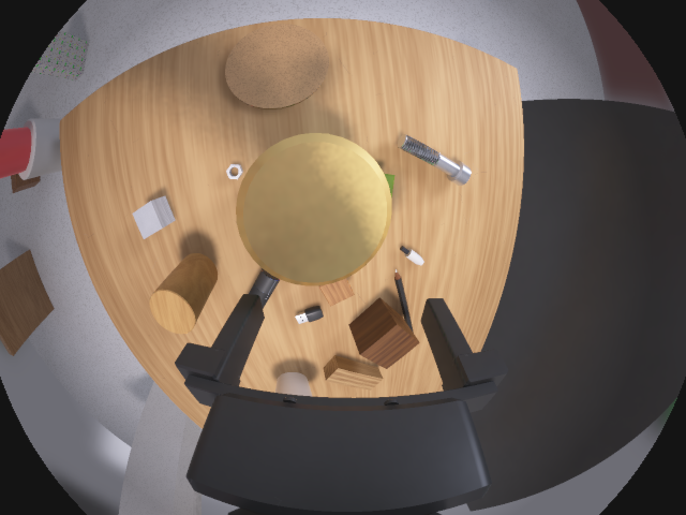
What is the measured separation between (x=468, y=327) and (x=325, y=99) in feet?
1.283

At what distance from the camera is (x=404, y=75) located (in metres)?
0.167

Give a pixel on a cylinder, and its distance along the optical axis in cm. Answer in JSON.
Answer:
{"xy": [183, 293], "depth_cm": 14.0}

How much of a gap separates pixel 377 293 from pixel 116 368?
249.9 centimetres

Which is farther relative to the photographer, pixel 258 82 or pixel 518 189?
pixel 518 189

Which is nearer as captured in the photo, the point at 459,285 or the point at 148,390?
the point at 459,285

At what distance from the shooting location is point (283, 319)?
0.811 feet

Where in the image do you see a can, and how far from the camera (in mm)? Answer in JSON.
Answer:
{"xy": [313, 209], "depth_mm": 85}

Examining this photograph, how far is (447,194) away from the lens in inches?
9.00

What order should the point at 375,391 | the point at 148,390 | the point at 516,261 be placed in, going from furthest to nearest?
the point at 148,390, the point at 516,261, the point at 375,391

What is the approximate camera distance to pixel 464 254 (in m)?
0.268

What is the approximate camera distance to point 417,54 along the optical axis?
0.157 meters

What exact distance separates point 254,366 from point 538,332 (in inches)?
24.95

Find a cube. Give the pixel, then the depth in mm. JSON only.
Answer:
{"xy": [382, 335], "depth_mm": 221}

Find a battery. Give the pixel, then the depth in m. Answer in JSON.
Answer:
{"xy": [264, 285], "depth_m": 0.203}

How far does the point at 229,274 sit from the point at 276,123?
5.99 inches

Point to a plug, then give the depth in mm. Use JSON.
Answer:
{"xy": [412, 255], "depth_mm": 237}

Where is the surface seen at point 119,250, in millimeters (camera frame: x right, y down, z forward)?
(-256, -8, 168)

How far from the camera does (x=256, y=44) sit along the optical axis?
0.414 ft

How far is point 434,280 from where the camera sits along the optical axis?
0.273 meters

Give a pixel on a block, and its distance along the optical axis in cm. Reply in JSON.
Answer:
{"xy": [337, 291], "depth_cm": 21.5}

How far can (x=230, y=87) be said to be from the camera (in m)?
0.140

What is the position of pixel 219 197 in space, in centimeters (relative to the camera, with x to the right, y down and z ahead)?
(-11.4, -5.5, 18.1)
